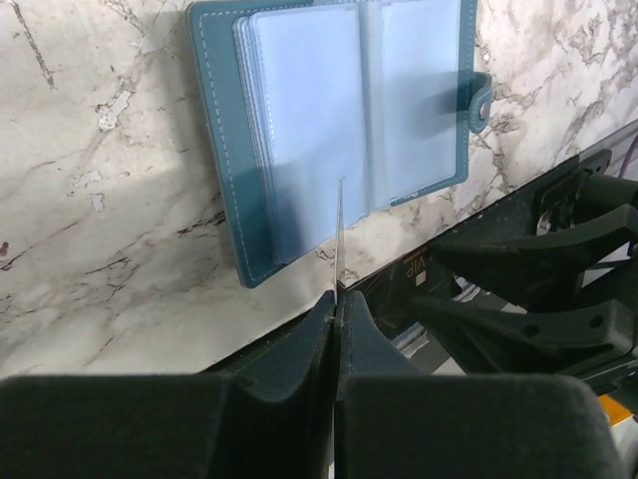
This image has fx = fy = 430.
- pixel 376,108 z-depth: 19.9cm
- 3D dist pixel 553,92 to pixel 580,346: 25.4cm
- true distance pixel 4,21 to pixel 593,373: 25.0cm
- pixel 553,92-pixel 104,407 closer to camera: Pixel 104,407
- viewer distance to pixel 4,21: 11.9cm
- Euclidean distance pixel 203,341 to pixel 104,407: 16.5cm
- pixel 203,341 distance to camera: 19.1cm
